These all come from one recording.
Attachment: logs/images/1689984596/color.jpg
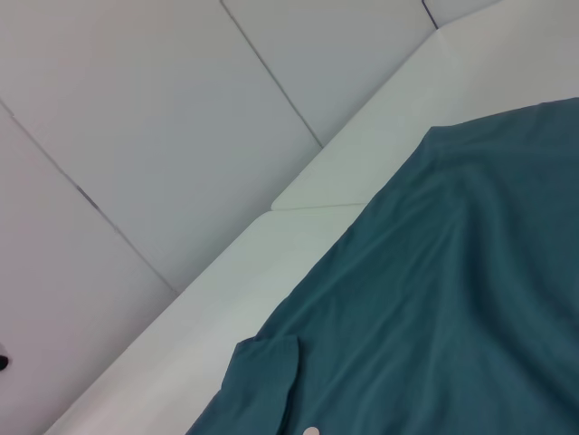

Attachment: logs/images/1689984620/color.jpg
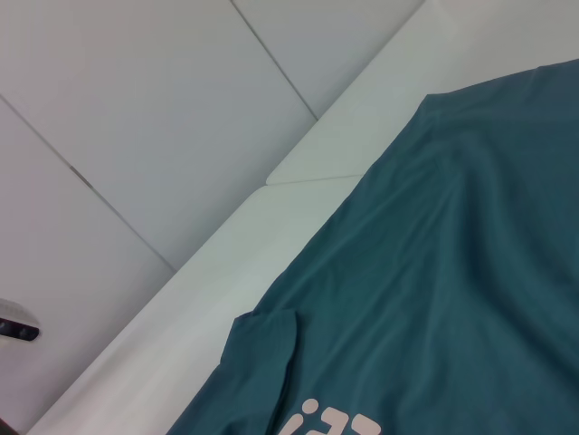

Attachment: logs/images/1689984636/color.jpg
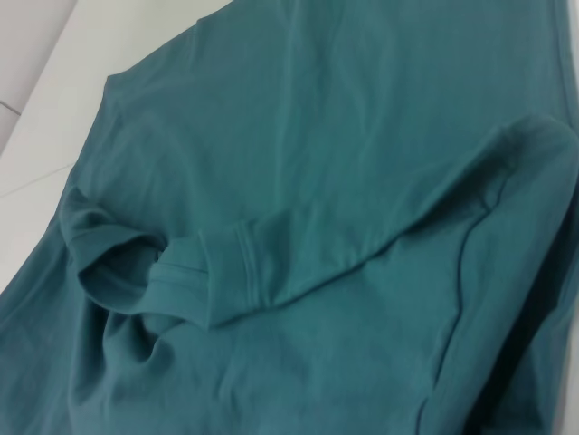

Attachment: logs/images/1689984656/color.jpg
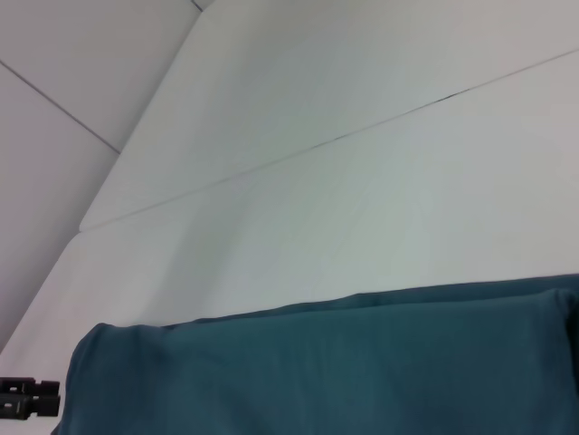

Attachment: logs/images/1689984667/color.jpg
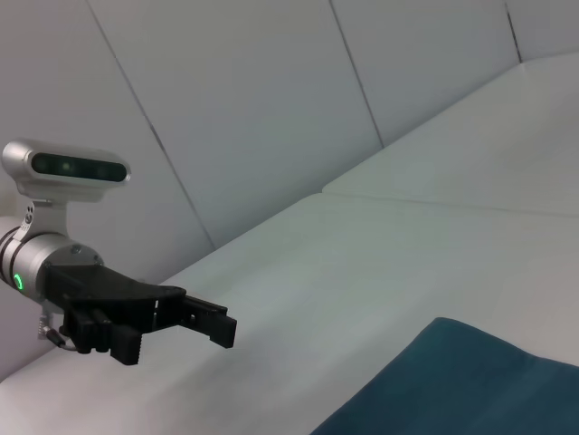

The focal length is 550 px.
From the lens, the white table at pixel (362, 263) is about 66.2 centimeters away.
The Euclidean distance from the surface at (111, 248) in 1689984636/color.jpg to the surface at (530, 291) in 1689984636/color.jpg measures 32.2 centimeters.
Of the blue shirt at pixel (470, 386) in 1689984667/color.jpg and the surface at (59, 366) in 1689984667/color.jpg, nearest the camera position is the blue shirt at pixel (470, 386) in 1689984667/color.jpg.
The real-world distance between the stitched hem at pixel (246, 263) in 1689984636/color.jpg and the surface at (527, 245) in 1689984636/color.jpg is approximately 17.1 centimeters.
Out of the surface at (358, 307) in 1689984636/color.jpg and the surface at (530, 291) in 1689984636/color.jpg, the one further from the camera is the surface at (358, 307) in 1689984636/color.jpg.
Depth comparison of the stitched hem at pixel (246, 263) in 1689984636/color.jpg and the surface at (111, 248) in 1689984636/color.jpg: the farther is the surface at (111, 248) in 1689984636/color.jpg.
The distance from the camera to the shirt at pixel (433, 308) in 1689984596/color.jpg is 47.1 centimeters.
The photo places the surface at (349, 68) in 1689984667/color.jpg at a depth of 104.5 centimeters.
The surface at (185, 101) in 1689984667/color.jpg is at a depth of 93.5 centimeters.
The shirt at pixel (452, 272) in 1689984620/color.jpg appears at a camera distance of 44.6 centimeters.
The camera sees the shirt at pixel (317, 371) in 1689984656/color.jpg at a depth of 34.7 centimeters.
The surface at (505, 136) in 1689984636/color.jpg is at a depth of 26.2 centimeters.
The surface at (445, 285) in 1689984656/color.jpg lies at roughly 34.1 centimeters from the camera.
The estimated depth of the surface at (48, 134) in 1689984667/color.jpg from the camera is 85.9 centimeters.
